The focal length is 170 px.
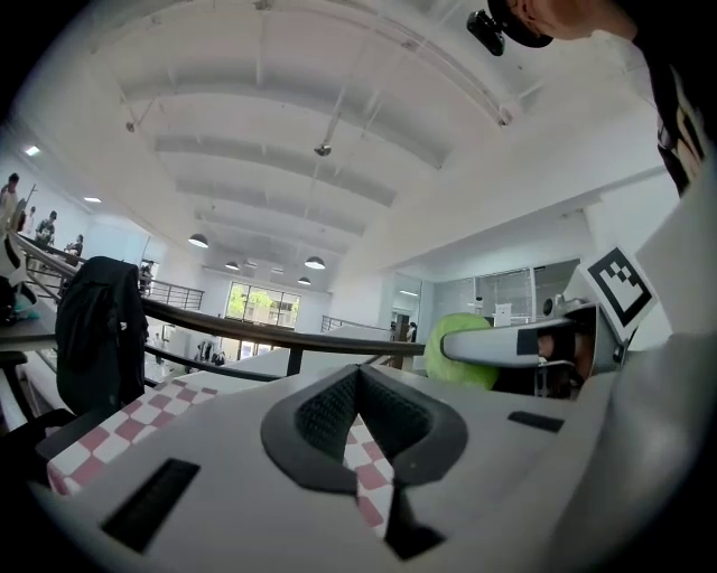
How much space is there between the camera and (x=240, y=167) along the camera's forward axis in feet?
8.930

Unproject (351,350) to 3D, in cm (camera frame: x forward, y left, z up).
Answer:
(80.5, 3.1, -32.7)

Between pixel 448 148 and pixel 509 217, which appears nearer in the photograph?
pixel 509 217

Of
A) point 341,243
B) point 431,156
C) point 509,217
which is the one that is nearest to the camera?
point 509,217

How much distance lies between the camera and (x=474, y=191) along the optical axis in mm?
1631

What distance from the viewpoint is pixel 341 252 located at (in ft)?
19.459

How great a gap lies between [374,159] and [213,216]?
5.036m

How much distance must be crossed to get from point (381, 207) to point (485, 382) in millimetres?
4149

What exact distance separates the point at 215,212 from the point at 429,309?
22.846 feet

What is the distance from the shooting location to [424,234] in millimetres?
2438

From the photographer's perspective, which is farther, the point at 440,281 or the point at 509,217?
the point at 440,281

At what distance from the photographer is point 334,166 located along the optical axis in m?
2.841

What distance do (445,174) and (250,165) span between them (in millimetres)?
3660

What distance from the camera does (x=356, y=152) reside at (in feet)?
8.095

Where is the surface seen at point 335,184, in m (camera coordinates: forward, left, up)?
(3.136, 0.448, 2.060)

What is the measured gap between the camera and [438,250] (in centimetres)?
223.5

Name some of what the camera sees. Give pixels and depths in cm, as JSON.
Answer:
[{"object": "vegetable", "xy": [458, 372], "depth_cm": 11.4}]

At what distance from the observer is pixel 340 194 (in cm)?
351.6
